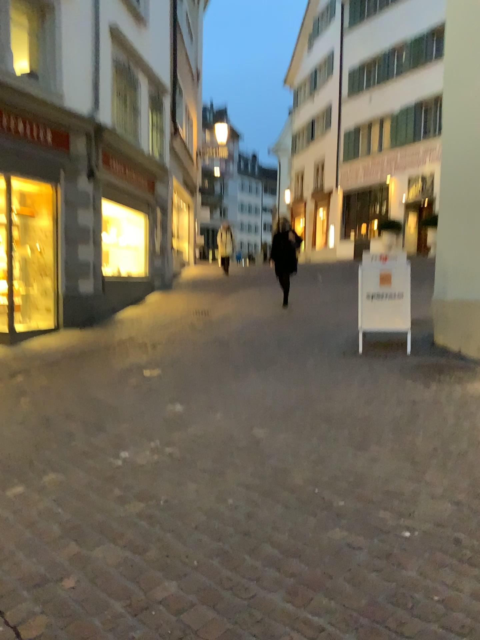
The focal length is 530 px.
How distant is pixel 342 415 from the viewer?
373 cm

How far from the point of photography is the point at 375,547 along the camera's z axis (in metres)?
2.12

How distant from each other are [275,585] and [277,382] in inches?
98.0

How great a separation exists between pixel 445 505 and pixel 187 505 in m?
1.22

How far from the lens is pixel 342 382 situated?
4.30m

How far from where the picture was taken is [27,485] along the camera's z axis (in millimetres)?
2963

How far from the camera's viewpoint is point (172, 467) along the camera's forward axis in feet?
9.98

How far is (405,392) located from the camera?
4.06m

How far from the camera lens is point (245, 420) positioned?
12.2ft

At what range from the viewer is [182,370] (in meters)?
4.84

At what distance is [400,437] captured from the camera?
329 cm

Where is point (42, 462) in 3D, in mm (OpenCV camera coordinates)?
(-1218, 927, 3273)

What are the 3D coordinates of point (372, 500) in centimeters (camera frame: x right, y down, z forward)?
(63, 89, 250)

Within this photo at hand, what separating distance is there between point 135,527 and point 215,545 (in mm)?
425

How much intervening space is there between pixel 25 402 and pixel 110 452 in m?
1.51

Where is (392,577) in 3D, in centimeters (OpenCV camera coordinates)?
(57, 97, 194)

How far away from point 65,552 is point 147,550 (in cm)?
35
